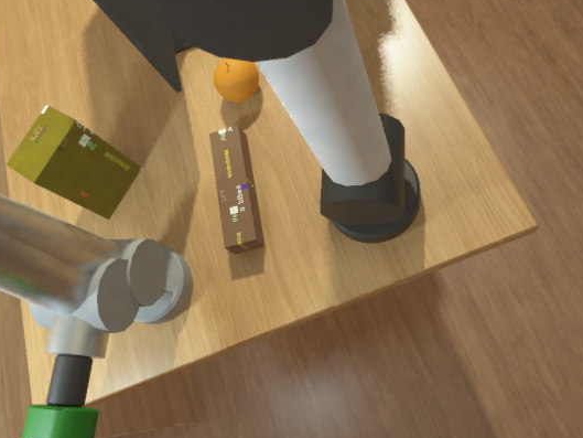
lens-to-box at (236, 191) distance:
69.3 cm
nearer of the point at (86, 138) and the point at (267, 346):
The point at (86, 138)
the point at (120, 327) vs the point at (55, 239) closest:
The point at (55, 239)
